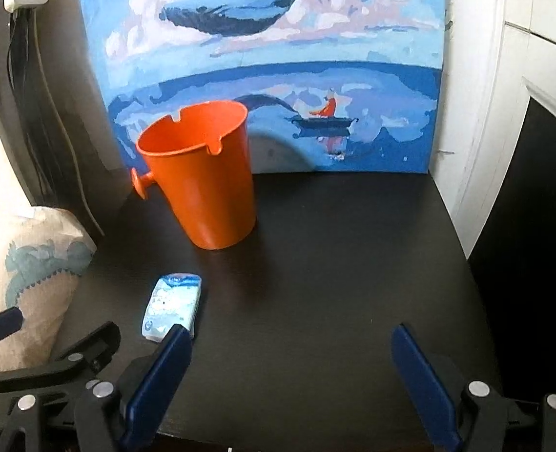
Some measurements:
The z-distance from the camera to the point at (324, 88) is 364 mm.
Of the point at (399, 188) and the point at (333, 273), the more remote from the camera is the point at (399, 188).
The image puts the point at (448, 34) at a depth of 306 mm.
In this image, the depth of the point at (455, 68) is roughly 338 mm.
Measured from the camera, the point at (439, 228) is 346 mm away.
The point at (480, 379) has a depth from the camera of 208 mm.
